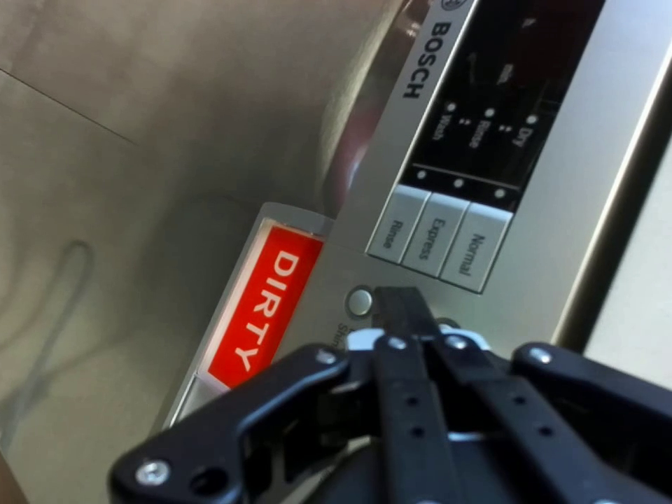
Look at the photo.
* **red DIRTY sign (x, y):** (265,309)
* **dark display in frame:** True
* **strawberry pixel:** Can't see any strawberry
